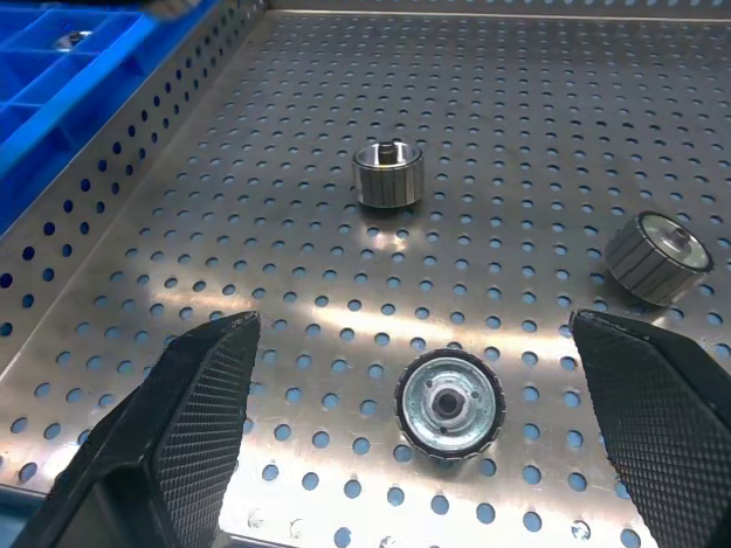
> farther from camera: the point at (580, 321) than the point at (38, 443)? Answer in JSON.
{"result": false}
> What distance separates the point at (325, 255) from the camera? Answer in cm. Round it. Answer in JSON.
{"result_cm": 25}
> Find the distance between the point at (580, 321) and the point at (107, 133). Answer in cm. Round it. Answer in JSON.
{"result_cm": 26}
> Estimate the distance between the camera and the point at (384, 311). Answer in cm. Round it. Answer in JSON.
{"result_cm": 23}
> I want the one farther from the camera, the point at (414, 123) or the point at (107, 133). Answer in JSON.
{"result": "point at (414, 123)"}
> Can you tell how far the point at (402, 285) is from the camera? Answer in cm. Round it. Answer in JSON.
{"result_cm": 23}
